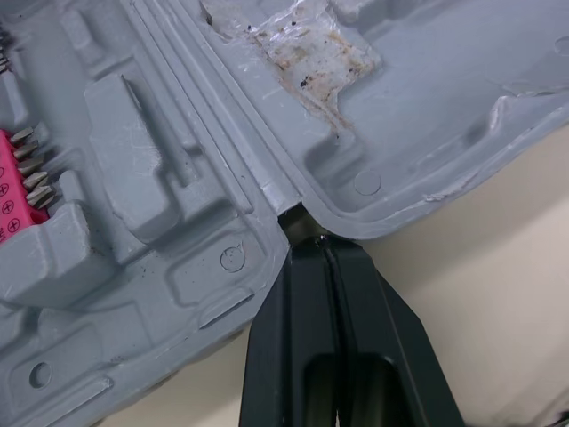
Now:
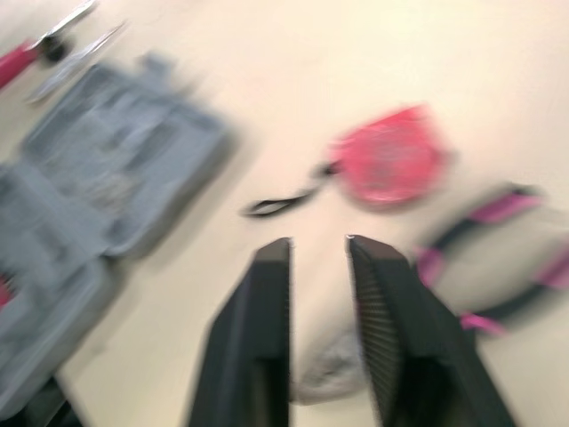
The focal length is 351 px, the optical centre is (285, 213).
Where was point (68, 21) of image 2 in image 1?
out of view
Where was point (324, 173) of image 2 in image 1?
out of view
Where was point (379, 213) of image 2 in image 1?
out of view
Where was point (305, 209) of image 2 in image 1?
out of view
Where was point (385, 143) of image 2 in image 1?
out of view
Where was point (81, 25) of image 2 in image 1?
out of view
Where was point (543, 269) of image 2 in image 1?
out of view
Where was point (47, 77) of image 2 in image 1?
out of view
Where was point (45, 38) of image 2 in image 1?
out of view
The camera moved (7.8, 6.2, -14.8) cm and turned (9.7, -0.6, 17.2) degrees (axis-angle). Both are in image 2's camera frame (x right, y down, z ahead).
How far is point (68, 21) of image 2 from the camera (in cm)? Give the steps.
Match in image 1: out of view, so can't triangulate
Estimated depth ≈ 46.0 cm
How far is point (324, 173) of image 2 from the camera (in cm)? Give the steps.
Match in image 1: out of view, so can't triangulate
Estimated depth ≈ 23.4 cm
